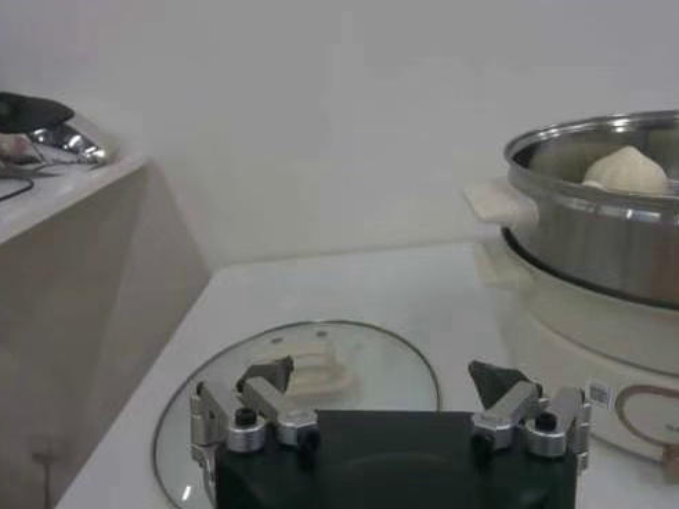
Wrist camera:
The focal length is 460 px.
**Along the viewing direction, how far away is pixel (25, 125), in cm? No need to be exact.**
The camera is 64 centimeters from pixel (25, 125).

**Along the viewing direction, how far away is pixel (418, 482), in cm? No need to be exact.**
The camera is 13 centimeters from pixel (418, 482).

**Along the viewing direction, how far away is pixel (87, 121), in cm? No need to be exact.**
The camera is 71 centimeters from pixel (87, 121).

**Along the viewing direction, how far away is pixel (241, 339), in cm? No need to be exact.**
The camera is 57 centimeters from pixel (241, 339).

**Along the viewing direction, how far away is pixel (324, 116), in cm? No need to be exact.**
The camera is 69 centimeters from pixel (324, 116).

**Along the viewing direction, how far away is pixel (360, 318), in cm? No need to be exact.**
The camera is 59 centimeters from pixel (360, 318).

